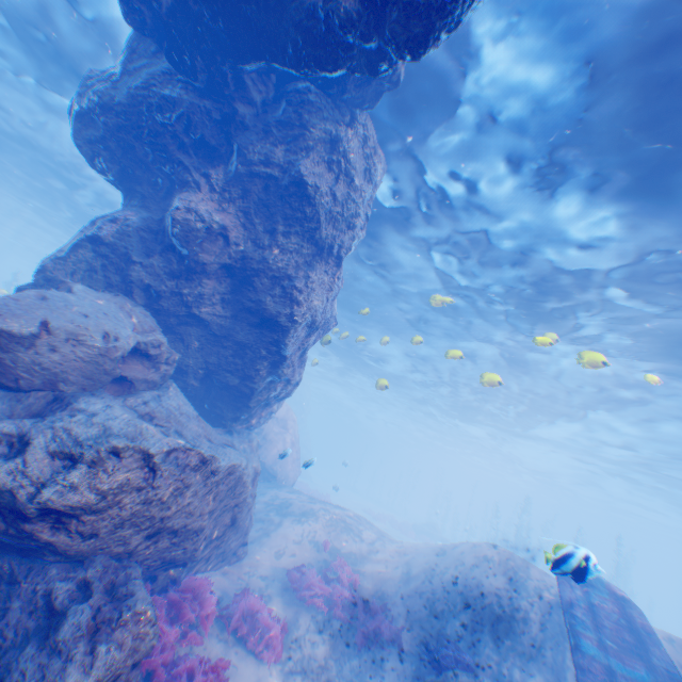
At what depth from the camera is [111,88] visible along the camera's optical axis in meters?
7.36

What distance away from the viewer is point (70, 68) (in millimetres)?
12234

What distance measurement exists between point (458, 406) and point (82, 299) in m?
32.1

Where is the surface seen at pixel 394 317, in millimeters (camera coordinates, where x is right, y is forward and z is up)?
(3238, 20516, 1443)

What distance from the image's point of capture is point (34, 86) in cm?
1395

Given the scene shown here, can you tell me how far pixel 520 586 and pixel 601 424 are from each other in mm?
18126

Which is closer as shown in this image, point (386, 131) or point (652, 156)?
point (652, 156)

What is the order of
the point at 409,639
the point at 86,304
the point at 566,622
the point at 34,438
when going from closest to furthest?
the point at 34,438, the point at 86,304, the point at 566,622, the point at 409,639

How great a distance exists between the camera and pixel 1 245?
50656 mm

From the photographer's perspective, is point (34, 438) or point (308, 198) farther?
point (308, 198)

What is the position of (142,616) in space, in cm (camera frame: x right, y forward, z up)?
(-278, 477, -385)

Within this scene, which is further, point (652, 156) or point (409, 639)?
point (409, 639)

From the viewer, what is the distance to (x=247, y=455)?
9.16m

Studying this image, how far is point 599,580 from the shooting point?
327 inches

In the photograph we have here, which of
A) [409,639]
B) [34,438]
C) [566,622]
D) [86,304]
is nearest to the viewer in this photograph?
[34,438]

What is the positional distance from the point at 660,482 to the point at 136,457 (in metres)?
41.4

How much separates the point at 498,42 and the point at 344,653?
14282mm

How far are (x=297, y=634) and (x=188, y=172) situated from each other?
38.1 ft

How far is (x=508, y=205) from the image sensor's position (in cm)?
1031

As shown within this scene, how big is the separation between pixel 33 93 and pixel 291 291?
15808 mm

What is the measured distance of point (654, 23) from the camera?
19.3 feet

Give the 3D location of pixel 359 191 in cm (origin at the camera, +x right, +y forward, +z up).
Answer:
(50, 909, 399)

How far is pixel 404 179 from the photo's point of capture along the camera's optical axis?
36.0 feet
